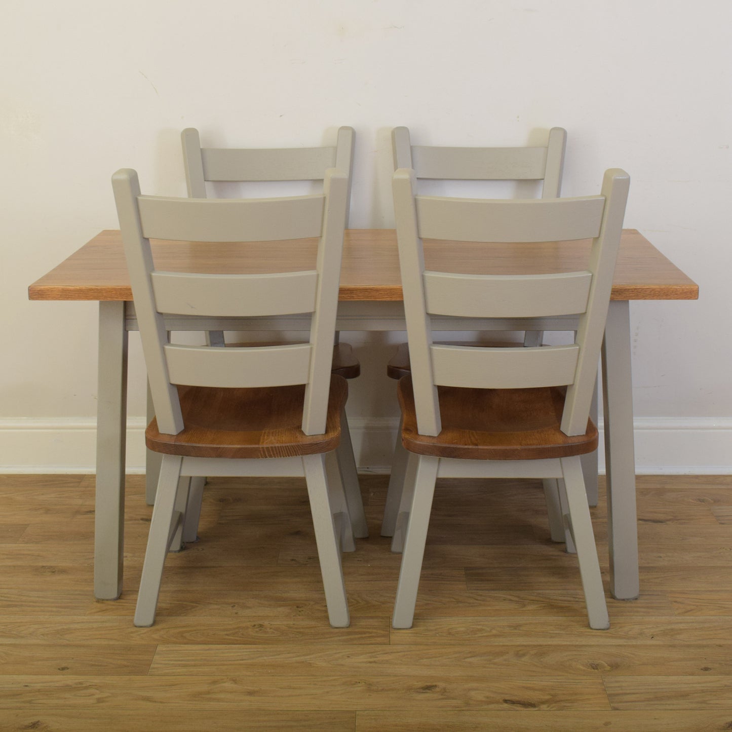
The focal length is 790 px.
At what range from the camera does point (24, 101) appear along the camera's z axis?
1945 millimetres

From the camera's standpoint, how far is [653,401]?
87.8 inches

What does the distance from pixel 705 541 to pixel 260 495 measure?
114 centimetres

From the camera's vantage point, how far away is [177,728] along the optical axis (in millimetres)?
1354

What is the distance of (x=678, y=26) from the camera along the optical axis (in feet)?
6.16

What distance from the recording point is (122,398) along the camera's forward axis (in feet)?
5.27

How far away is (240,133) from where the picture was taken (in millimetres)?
1972

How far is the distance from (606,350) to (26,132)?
150 cm

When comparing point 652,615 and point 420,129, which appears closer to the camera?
point 652,615

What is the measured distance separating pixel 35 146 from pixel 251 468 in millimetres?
1077

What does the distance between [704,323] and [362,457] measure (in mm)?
1015

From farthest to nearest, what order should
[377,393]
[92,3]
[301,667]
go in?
1. [377,393]
2. [92,3]
3. [301,667]

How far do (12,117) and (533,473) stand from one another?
1.52 m

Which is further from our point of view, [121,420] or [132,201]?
[121,420]

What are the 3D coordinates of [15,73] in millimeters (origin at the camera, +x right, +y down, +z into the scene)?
(-856, -716, 1924)

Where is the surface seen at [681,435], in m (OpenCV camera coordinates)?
(0.90, 0.20, 2.23)

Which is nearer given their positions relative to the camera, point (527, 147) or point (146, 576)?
point (146, 576)

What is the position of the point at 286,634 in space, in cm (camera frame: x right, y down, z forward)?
(-16, 54, 158)

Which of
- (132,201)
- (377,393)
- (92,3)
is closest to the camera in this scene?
(132,201)

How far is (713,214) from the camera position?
203cm

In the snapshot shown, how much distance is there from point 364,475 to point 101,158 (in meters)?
1.11

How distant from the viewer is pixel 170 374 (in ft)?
4.69

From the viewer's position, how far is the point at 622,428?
160 cm
